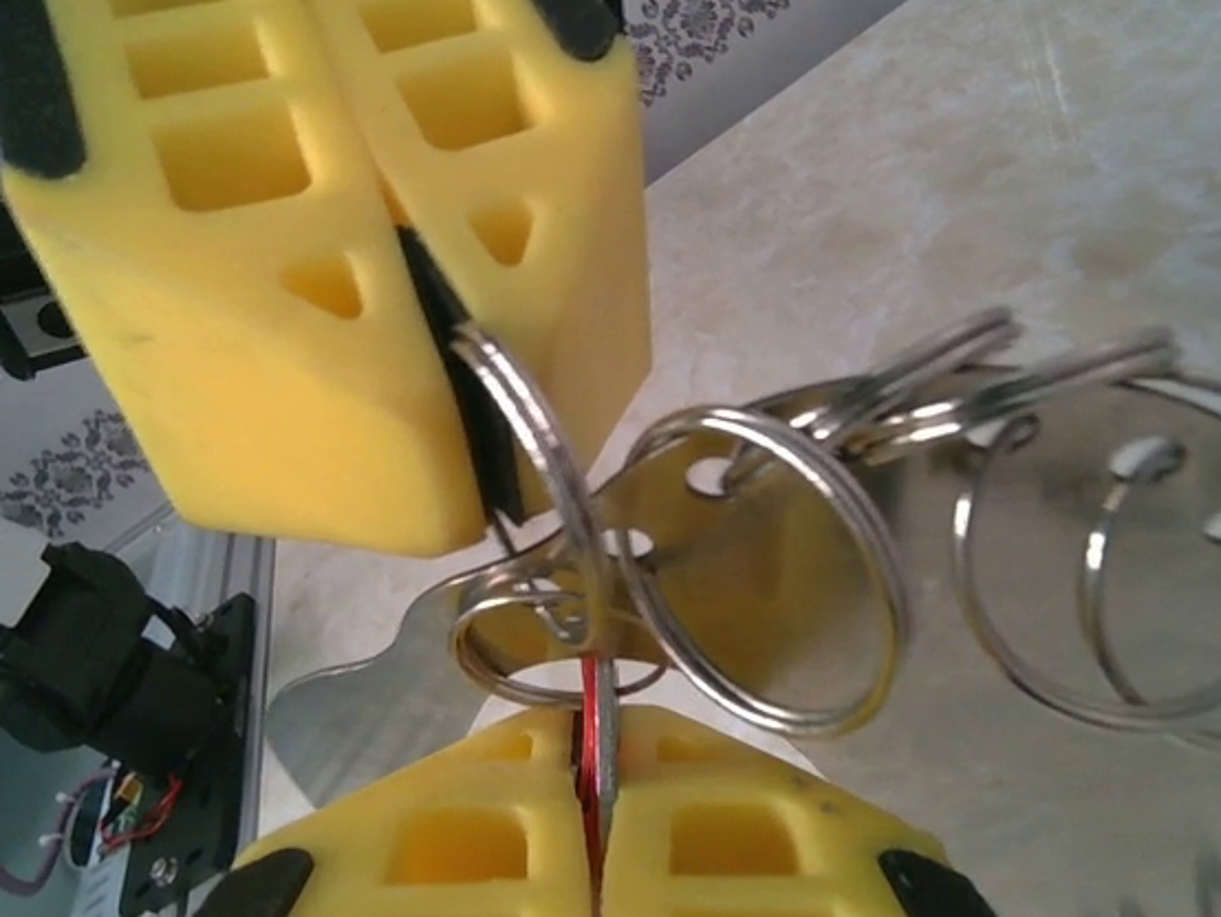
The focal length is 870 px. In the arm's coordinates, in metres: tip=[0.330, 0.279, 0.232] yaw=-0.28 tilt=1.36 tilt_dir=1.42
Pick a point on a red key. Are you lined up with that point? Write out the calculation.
Red key: at (596, 739)
Where the gripper would land if lowered vertically: (601, 755)
Gap right in the picture ≈ 0.007 m
Gap up in the picture ≈ -0.007 m
Picture right, in the arm's axes = (cos(yaw), sin(yaw)) = (cos(-0.28), sin(-0.28)) = (0.961, -0.276)
Picture up, in the arm's axes = (-sin(yaw), cos(yaw)) = (0.276, 0.961)
Move = gap right × picture right + gap up × picture up = 0.007 × (0.961, -0.276) + (-0.007) × (0.276, 0.961) = (0.005, -0.009) m
New position = tip + move = (0.330, 0.279) + (0.005, -0.009) = (0.335, 0.270) m
Length of the move = √(0.005² + (-0.009)²) = 0.010 m
Lined up (within 0.02 m)? 0.010 < 0.02, so yes
